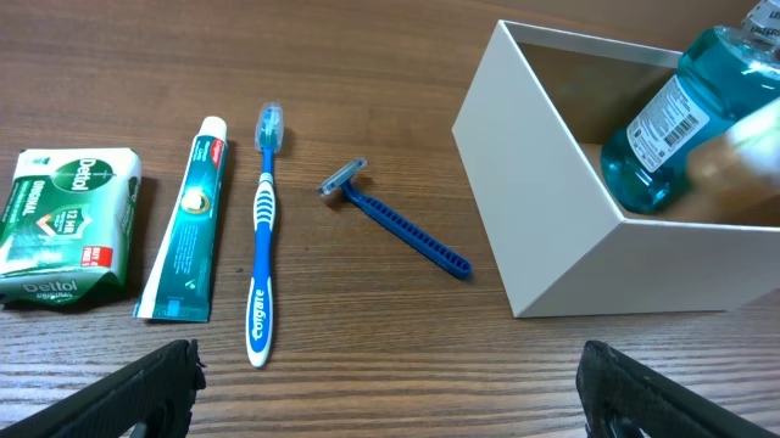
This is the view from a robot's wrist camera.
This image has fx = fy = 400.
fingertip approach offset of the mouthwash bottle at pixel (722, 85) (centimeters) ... 20.6
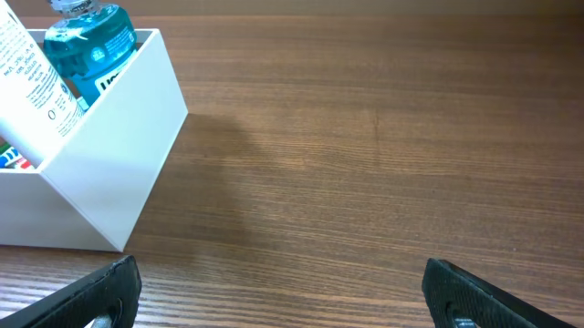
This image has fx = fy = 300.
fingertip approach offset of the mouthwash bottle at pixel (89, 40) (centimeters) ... 16.5
